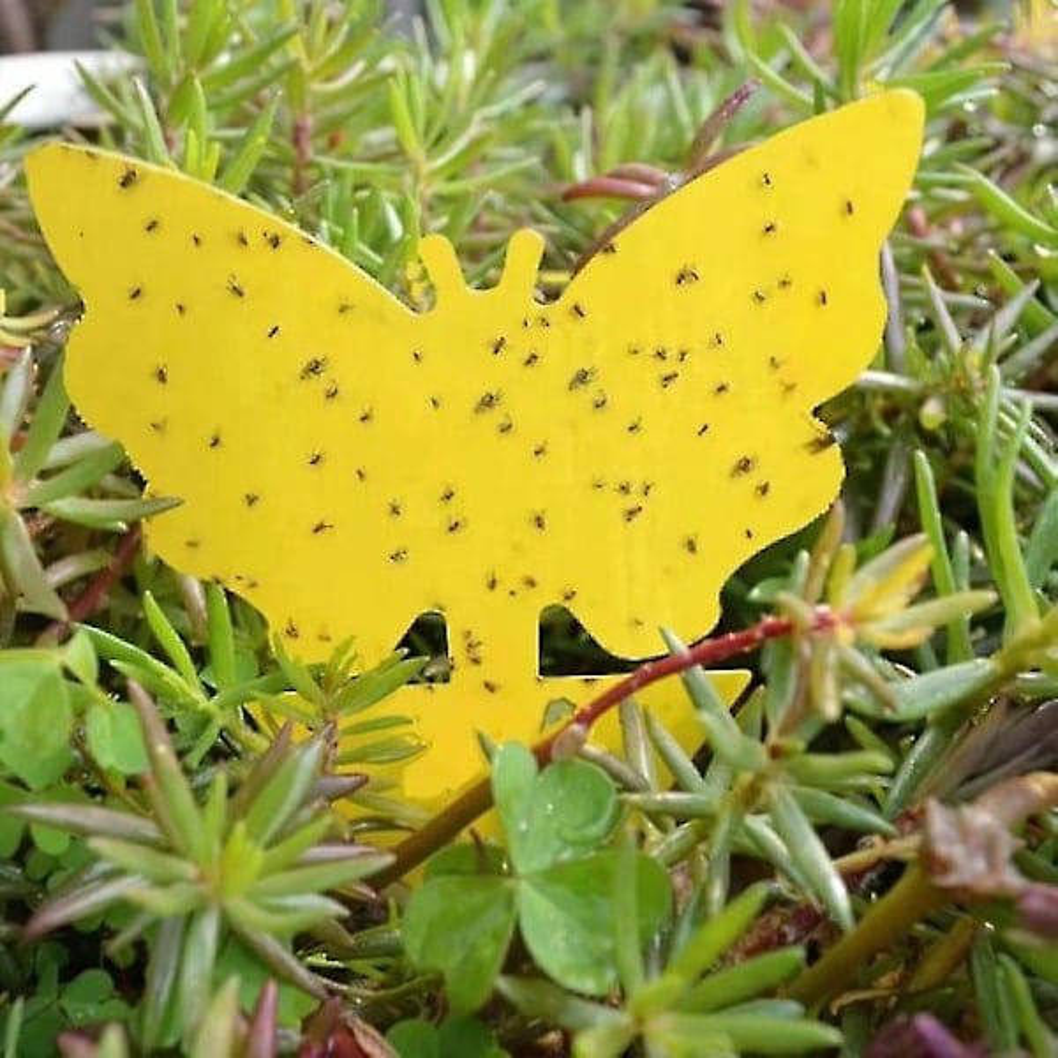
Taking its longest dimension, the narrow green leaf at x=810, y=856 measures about 2 cm.
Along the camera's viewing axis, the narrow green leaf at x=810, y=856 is 30 cm out.
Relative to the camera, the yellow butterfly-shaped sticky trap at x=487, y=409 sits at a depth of 36 cm.
